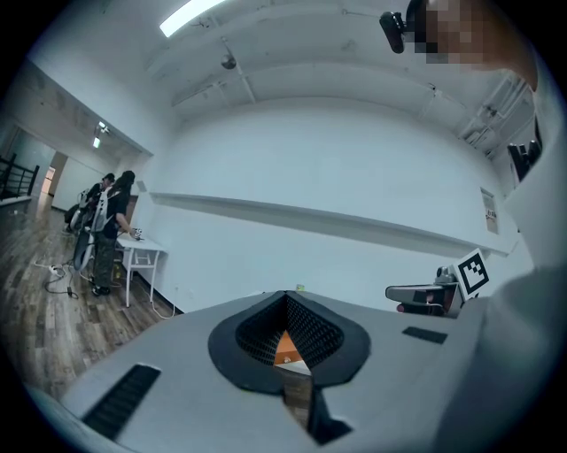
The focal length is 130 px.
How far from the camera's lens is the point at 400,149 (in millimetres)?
979

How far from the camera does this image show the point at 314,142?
1.178m

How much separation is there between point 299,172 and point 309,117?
79.4 cm

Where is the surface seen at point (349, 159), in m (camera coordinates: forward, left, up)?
(1.065, -0.583, 0.599)

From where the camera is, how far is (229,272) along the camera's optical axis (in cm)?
123.5

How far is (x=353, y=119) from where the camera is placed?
45.45 inches

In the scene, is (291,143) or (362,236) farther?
(291,143)

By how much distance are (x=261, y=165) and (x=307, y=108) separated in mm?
986

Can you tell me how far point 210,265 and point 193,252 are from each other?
1.007 ft

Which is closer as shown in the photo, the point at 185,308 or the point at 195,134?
the point at 185,308

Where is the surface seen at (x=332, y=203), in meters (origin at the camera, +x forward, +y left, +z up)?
(1.011, -0.377, 0.174)

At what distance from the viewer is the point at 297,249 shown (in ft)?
3.780

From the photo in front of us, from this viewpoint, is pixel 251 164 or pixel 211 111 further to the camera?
pixel 211 111

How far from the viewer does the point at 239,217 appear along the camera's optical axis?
1.343m

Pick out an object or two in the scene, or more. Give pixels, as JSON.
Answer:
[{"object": "orange box", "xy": [286, 348]}]

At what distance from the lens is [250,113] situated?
58.92 inches

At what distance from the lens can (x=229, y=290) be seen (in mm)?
1194

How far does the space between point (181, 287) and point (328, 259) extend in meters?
1.723
